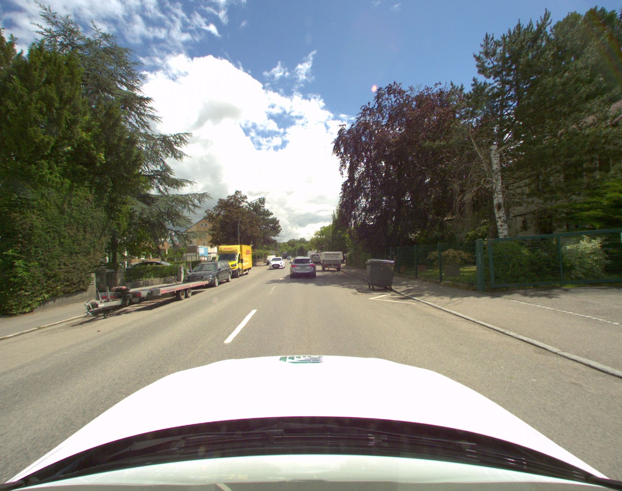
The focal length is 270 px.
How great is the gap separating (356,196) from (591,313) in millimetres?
14845

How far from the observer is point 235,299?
9438 mm

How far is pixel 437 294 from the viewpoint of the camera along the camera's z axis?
31.1ft

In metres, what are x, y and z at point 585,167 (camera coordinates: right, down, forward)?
(14.47, -4.05, 15.10)

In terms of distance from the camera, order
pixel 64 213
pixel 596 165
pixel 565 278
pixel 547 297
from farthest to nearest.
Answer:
pixel 596 165
pixel 565 278
pixel 64 213
pixel 547 297

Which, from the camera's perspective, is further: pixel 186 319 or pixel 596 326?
pixel 186 319

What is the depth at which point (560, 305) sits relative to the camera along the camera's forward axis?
6.63m

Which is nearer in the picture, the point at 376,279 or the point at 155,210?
the point at 376,279

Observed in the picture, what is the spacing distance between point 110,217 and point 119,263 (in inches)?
434

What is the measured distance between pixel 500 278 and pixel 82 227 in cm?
1510

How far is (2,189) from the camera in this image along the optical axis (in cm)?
795

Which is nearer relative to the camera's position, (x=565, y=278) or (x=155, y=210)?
(x=565, y=278)

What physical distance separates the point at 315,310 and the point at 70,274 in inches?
368

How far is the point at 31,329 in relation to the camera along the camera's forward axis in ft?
20.5

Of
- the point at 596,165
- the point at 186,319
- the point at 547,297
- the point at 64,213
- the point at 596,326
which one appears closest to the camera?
the point at 596,326

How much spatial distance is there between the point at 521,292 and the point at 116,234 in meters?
15.6

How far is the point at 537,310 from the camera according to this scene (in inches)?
253

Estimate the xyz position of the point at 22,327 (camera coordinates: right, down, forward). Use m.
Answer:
(-7.34, 2.07, 6.34)

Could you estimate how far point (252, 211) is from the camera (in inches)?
1915

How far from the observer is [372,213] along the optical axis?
760 inches

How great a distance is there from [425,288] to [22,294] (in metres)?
13.9

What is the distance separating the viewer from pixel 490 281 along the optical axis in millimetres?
9195

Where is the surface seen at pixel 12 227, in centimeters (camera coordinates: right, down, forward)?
(-887, -53, 750)
